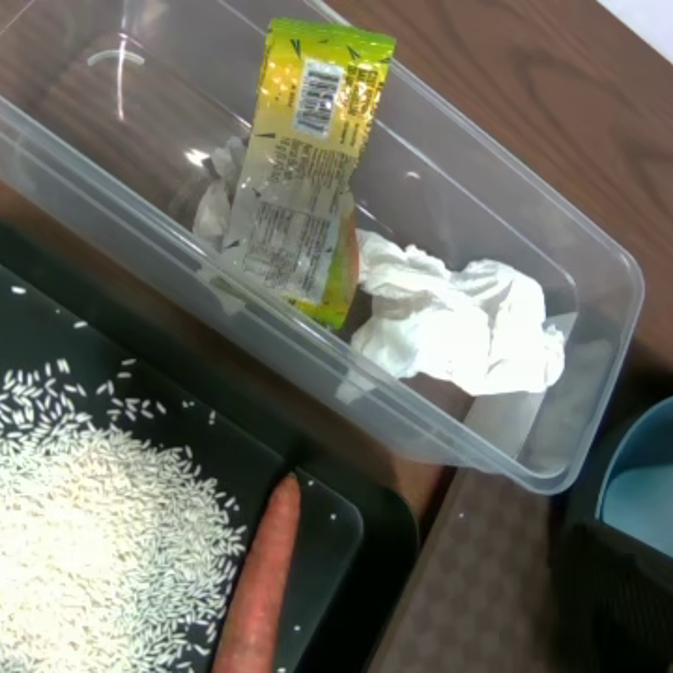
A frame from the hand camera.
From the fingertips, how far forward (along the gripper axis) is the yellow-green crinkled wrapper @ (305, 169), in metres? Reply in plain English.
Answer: Projected onto the approach axis, the distance from the fingertips to the yellow-green crinkled wrapper @ (305, 169) comes to 0.207m.
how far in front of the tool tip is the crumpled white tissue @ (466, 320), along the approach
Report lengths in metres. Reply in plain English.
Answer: Moving straight along its axis, the tool tip reaches the level of the crumpled white tissue @ (466, 320) after 0.208m.
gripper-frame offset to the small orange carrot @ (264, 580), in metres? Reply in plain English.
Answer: Measured from the fingertips in the gripper frame, the small orange carrot @ (264, 580) lies 0.000m right, 0.158m down and 0.137m forward.
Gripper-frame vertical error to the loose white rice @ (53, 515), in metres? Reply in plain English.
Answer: The up/down offset of the loose white rice @ (53, 515) from the tool axis, in gripper coordinates, is 0.125m down.
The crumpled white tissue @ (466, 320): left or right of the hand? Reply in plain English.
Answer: To grasp the crumpled white tissue @ (466, 320), the jaws have to slide right.
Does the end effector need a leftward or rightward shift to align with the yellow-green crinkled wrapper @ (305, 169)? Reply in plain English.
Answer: Horizontally, the yellow-green crinkled wrapper @ (305, 169) is offset from the gripper to the right.
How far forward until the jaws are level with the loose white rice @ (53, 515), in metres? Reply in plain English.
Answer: Measured along the approach axis, the fingertips are short of the loose white rice @ (53, 515) by 0.144m.
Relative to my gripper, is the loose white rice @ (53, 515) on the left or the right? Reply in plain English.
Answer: In the photo, the loose white rice @ (53, 515) is found to the left of the gripper.
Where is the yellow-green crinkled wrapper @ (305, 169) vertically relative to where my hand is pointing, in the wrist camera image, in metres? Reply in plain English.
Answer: Seen from the wrist camera, the yellow-green crinkled wrapper @ (305, 169) sits off the gripper axis vertically, at 0.020m up.
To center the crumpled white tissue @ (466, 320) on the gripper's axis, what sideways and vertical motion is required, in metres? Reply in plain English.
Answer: To line the gripper up with the crumpled white tissue @ (466, 320) in its own frame, it should move 0.101m right and 0.055m down.
